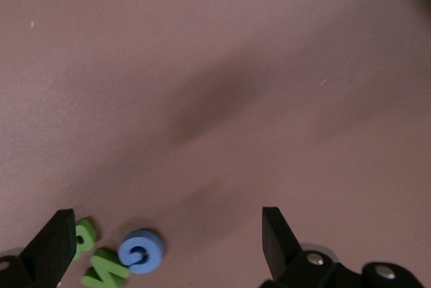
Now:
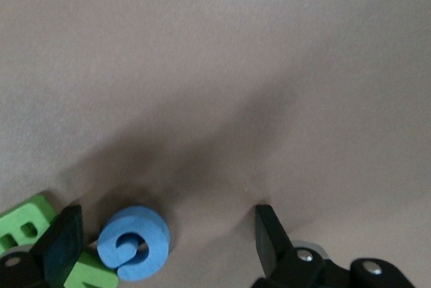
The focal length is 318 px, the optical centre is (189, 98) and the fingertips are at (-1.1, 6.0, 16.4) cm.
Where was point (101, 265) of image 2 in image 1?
[119, 263]
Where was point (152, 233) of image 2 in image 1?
[152, 247]
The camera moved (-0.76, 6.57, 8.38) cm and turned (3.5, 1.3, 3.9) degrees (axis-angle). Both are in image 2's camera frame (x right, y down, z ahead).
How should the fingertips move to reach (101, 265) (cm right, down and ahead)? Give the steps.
Same point in image 1: (119, 263)
Lens distortion: small
Without the rotation = (119, 263) rotated by (-3.5, -1.3, -3.9) degrees = (121, 294)
Disparity in y = 294 - 265 = 29 px
Pixels from centre = 294 - 98 = 196 px
Depth = (focal length * move down - pixels from centre * move ahead) / disparity = (318 * 6.57 - 196 * 8.38) / 29 = (2089.26 - 1642.48) / 29 = 446.78 / 29 = 15.4 cm
Right of the camera = (x - centre x) * depth / focal length = (101 - 189) * 15.4 / 318 = -4.3 cm
Down from the camera = (y - centre y) * depth / focal length = (265 - 98) * 15.4 / 318 = 8.1 cm
Offset = (right, down, depth) - fingertips = (-4.3, 8.1, 15.4) - (-1.1, 6.0, 16.4) = (-3.2, 2.1, -1.0) cm
Between the fingers? no
